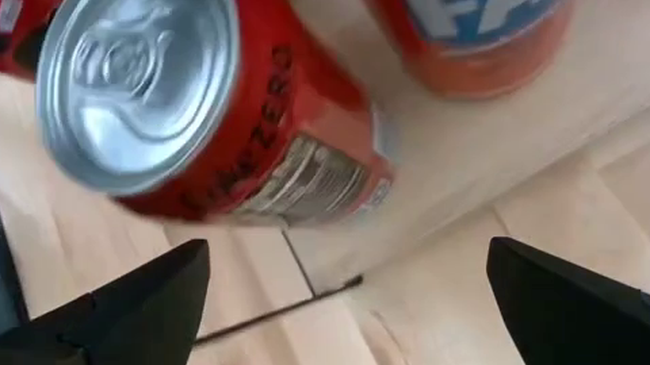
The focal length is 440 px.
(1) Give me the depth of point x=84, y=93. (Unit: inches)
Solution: Point x=84, y=93 has a depth from the camera of 3.6 inches.
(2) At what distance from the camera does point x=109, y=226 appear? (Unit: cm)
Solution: From the lens, point x=109, y=226 is about 30.8 centimetres away.
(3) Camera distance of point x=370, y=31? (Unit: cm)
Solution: Seen from the camera, point x=370, y=31 lies at a depth of 20.6 centimetres.
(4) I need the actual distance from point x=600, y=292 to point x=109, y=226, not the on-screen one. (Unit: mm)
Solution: Taking depth into account, point x=600, y=292 and point x=109, y=226 are 307 millimetres apart.
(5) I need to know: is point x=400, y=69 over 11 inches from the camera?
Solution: No.
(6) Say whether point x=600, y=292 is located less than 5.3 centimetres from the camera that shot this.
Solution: No.
